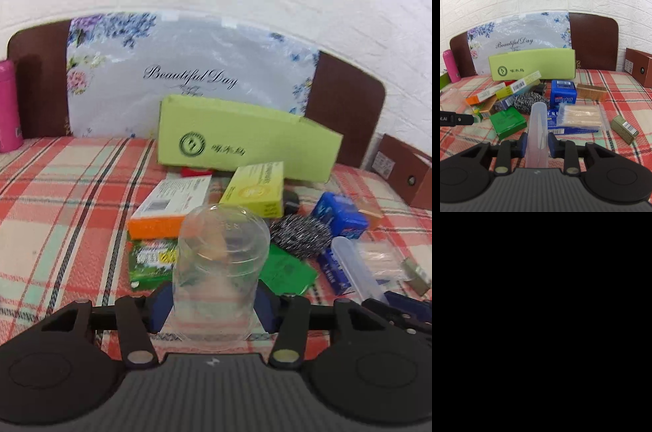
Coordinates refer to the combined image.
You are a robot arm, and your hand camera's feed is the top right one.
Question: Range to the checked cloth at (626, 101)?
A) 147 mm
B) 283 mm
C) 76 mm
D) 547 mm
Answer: B

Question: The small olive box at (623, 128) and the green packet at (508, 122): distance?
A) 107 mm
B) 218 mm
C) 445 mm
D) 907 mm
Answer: B

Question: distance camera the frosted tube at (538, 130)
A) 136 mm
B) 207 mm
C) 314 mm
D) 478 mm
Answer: A

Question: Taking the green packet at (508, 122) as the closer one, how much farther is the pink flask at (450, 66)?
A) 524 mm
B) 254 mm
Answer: B

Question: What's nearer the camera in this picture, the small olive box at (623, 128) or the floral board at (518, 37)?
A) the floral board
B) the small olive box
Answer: B

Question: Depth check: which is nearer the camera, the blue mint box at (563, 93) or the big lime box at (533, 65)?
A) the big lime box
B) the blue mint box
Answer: B

